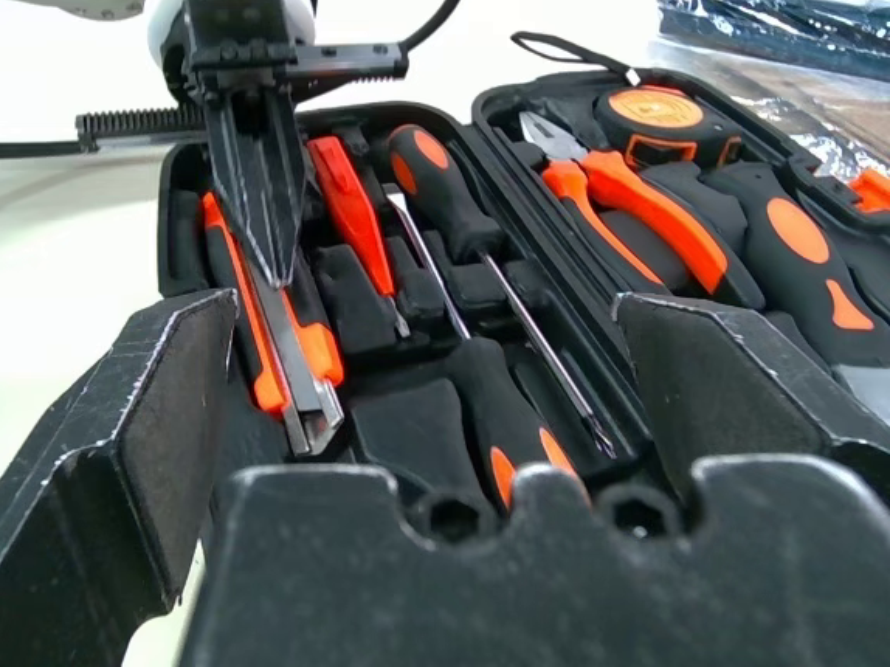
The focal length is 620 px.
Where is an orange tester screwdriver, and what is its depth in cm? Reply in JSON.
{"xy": [346, 208], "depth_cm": 25.5}
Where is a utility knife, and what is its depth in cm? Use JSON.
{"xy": [287, 365], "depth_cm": 19.9}
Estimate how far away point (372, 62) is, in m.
0.218
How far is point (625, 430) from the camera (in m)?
0.194
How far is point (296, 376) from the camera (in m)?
0.197
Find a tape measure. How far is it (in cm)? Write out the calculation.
Pixel: (653, 109)
Edges: (602, 127), (738, 127)
Size in the image = 738 − 602 = 136 px
Real size ≈ 6.6 cm
Depth = focal length × real size / size in the image = 620 × 6.6 / 136 = 30.1 cm
